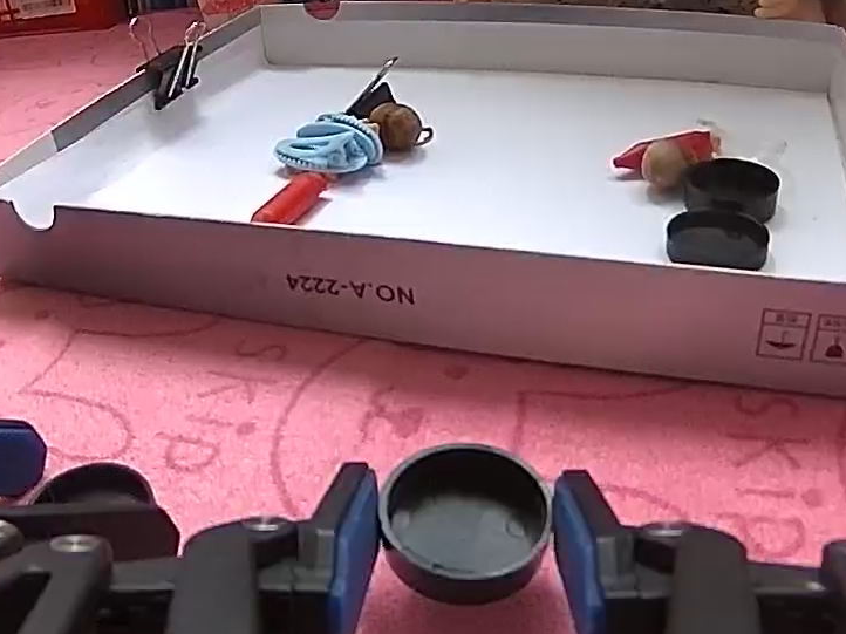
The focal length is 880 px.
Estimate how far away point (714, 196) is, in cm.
28.6
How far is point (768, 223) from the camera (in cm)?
28.8
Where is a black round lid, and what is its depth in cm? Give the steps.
Position in the image: (464, 516)
Edges: (464, 444), (464, 604)
Apparent size = 604 - 444 = 160 px
True size ~ 3.0 cm
Distance from the camera = focal length * true size / apparent size = 880 * 3.0 / 160 = 16.5 cm
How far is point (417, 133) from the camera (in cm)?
34.4
